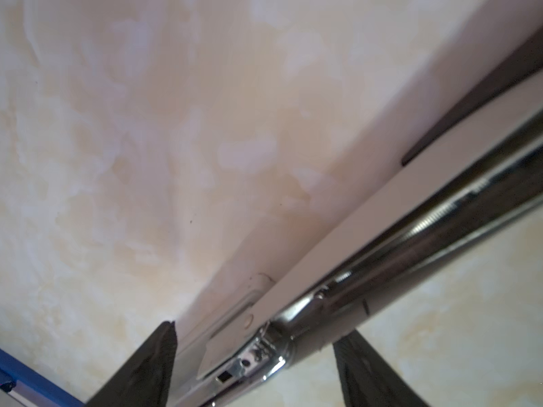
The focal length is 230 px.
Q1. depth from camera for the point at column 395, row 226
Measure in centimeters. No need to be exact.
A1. about 7 cm

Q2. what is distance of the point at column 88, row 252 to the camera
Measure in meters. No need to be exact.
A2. about 0.13 m

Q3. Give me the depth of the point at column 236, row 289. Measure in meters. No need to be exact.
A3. about 0.12 m

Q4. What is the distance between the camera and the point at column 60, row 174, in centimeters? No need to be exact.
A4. about 11 cm

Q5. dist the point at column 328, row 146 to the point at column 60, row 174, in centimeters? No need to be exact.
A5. about 13 cm

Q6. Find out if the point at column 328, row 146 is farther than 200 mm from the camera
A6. no

